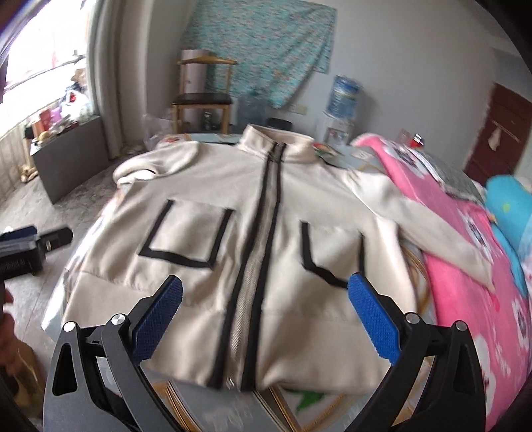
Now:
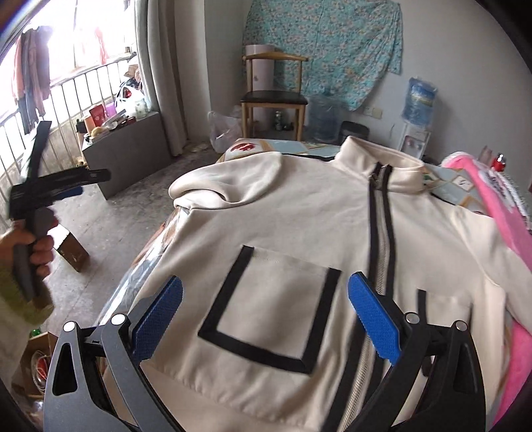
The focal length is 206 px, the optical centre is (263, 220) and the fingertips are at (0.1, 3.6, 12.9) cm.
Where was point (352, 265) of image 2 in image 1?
[243, 206]
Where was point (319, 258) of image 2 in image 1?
[220, 203]
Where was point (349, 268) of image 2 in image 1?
[241, 208]
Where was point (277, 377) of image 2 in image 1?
[190, 271]
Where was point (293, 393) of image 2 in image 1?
[201, 281]
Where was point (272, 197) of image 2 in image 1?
[189, 170]
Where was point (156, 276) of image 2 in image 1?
[109, 224]
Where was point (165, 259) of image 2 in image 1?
[115, 212]
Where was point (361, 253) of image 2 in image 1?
[251, 199]
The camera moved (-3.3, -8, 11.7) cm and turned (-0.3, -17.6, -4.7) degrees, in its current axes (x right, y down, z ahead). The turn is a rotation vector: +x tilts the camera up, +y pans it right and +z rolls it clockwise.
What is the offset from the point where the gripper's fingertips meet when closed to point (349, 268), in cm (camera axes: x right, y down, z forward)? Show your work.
Match in image 1: (241, 208)
Lens distortion: too large to triangulate
Estimated depth ≈ 22.5 cm
Right of the camera ≈ 10.3 cm
Down from the camera ≈ 5.8 cm
Offset = (right, down, depth) - fingertips = (10.3, 5.8, 22.5) - (0.1, 3.6, 12.9) = (10.2, 2.2, 9.6) cm
If I closed now, would that point be between the fingertips? no
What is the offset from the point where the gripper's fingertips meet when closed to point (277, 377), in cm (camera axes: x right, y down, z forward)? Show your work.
Match in image 1: (190, 271)
Lens distortion: too large to triangulate
Estimated depth ≈ 14.5 cm
Right of the camera ≈ 1.3 cm
Down from the camera ≈ 14.2 cm
Offset = (right, down, depth) - fingertips = (1.3, 14.2, 14.5) - (0.1, 3.6, 12.9) = (1.2, 10.6, 1.6) cm
If I closed now, would that point be between the fingertips? no
